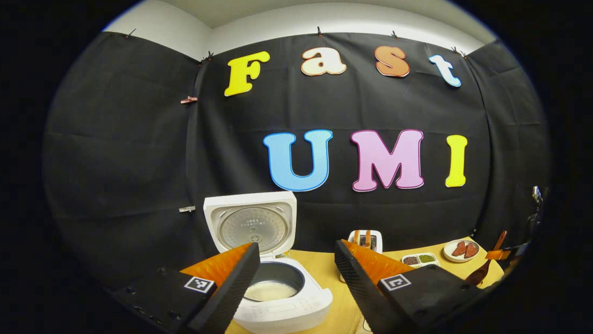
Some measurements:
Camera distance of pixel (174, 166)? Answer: 793 millimeters
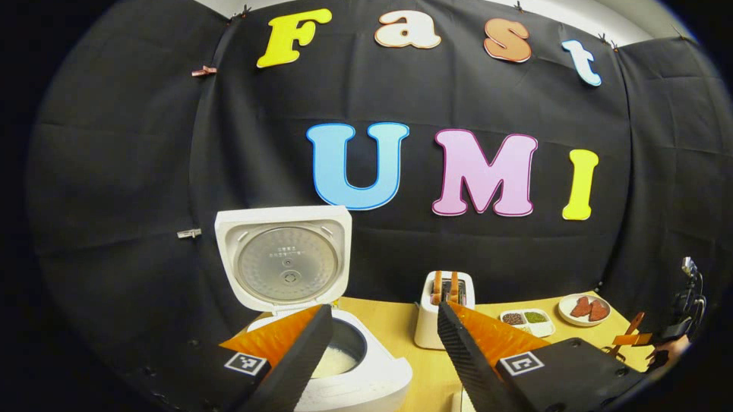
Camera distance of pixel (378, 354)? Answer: 338 millimeters
